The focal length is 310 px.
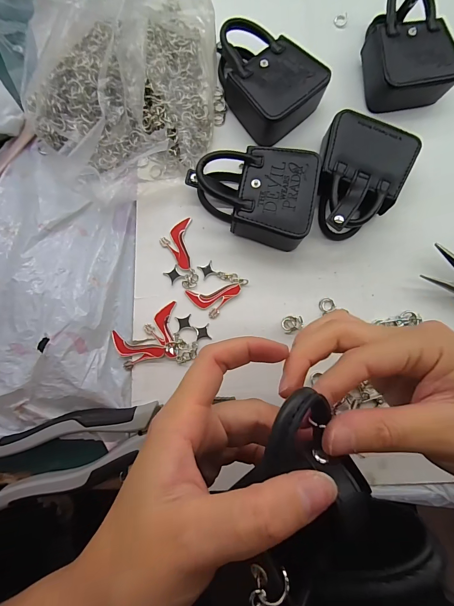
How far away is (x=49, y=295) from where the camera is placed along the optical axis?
0.775 feet

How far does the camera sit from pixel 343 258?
0.916 feet

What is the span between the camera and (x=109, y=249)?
0.865ft

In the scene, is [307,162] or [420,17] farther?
[420,17]

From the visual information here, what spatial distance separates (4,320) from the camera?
23.5 centimetres

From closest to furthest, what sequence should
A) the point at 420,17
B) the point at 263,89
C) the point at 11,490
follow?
the point at 11,490, the point at 263,89, the point at 420,17

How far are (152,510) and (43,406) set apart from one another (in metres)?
0.167

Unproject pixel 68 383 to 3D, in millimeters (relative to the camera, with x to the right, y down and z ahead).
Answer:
(-120, 61, 233)

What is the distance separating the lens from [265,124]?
26.1cm

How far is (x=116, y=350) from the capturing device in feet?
0.841

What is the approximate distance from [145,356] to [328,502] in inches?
7.03

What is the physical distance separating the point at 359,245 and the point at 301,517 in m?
0.235

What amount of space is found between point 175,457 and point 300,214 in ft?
0.639

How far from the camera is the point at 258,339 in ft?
0.547

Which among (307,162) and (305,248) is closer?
(307,162)

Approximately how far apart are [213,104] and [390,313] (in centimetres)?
25.3

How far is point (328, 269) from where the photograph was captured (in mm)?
279

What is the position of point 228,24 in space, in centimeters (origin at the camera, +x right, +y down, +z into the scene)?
(0.1, -23.9, 26.4)

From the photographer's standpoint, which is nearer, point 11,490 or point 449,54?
point 11,490

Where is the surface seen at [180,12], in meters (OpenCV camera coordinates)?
(-0.045, -0.284, 0.301)

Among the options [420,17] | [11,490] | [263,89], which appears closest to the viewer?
[11,490]

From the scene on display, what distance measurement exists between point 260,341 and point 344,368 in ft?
0.144

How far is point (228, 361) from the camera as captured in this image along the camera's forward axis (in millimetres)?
162
